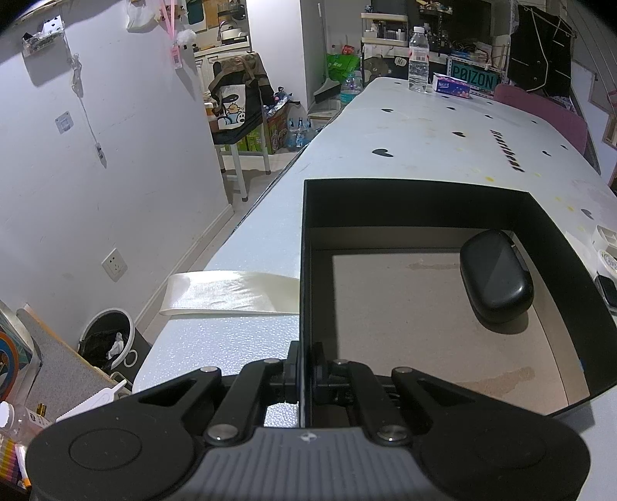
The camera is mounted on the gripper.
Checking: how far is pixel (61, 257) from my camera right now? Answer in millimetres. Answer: Around 634 mm
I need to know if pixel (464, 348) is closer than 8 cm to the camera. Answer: No
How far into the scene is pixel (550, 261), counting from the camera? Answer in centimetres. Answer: Around 16.2 cm
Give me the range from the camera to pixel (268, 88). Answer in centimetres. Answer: Around 134.2 cm
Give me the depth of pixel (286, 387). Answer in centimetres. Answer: Around 9.2 cm
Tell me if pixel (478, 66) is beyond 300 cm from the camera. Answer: No
